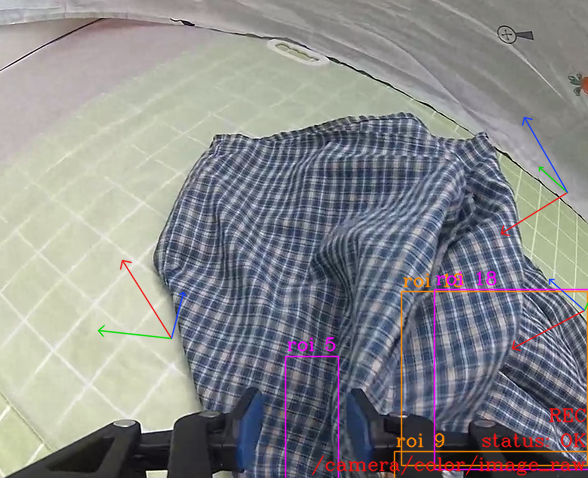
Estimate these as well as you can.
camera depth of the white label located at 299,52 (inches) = 21.5
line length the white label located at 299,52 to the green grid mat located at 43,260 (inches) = 18.0
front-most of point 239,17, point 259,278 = point 259,278
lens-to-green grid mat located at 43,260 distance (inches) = 10.8
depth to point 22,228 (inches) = 11.3
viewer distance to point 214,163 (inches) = 13.5
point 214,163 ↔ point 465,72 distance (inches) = 15.9
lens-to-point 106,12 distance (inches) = 19.6
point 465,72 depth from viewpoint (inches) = 19.8
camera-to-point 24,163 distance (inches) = 13.0
